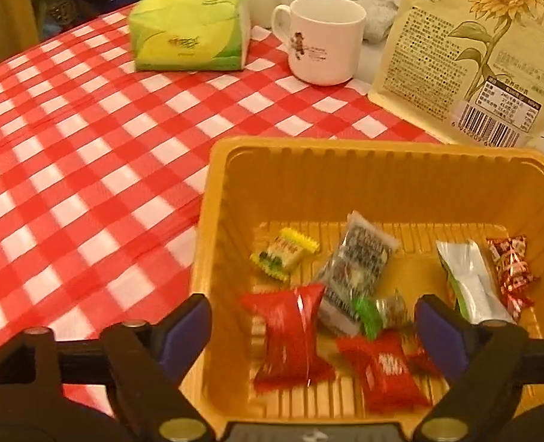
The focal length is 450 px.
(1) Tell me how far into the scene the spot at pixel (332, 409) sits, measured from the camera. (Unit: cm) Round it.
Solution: 27 centimetres.
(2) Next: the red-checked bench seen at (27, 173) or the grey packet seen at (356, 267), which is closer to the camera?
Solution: The grey packet.
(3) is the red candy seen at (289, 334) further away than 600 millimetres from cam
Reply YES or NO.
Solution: NO.
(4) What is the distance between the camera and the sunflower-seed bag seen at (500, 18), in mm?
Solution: 356 millimetres.
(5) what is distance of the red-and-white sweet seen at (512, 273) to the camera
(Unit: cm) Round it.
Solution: 31 centimetres.
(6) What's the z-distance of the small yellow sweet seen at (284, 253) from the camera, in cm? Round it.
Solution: 33 centimetres.
